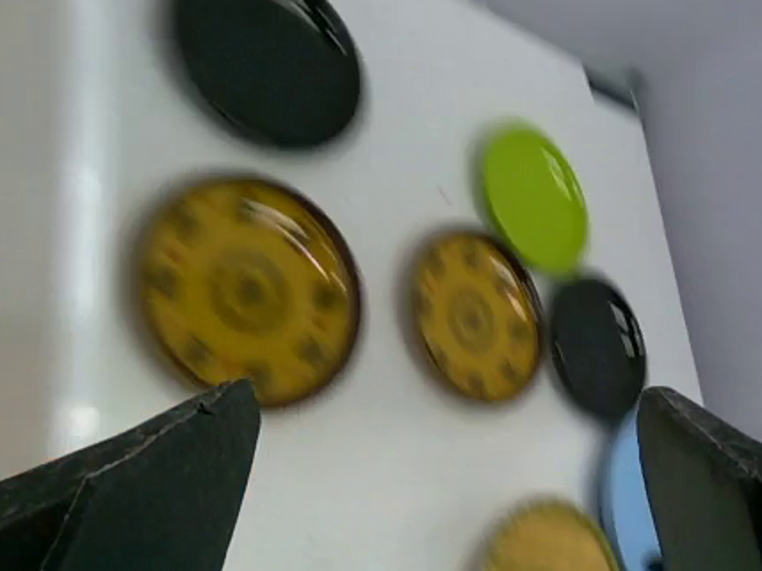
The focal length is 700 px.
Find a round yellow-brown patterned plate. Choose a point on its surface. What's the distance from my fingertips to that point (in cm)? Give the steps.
Where the fingertips would meet: pixel (444, 400), depth: about 14.9 cm
Round yellow-brown patterned plate: pixel (246, 271), depth: about 43.3 cm
Forward = object depth - fingertip depth = 43.3 - 14.9 = 28.4 cm
Right of the fingertips: about -13.3 cm
Down from the fingertips: about -4.8 cm
Straight-line distance = sqrt(forward^2 + right^2 + down^2) = sqrt(28.4^2 + (-13.3)^2 + (-4.8)^2) = 31.7 cm
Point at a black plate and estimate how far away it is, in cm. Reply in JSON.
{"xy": [266, 48], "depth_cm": 48.0}
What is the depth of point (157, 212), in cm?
40.0
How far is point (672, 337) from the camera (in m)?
0.813
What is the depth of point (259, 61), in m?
0.473
